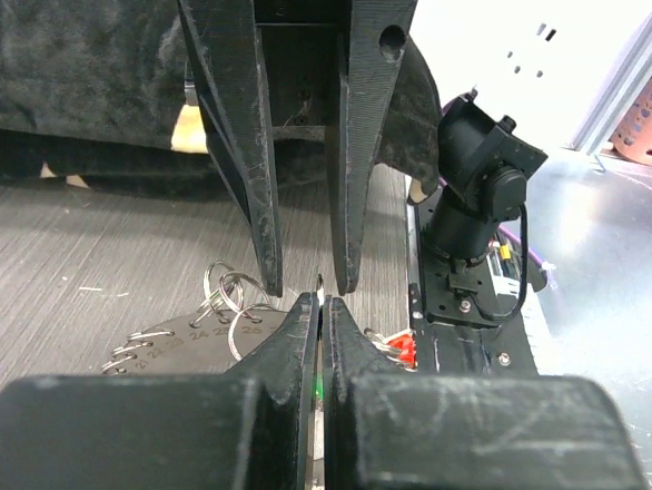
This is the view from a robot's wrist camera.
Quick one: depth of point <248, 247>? Estimated at 41.4 centimeters.
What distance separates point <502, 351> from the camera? Approximately 36.7 centimeters.
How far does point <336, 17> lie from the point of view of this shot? 14.5 centimeters or so.
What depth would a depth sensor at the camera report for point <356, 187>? 14.0 centimeters or so.
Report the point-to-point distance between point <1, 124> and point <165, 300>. Approximately 18.5 centimeters.
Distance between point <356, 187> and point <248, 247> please My estimate is 28.7 centimeters.
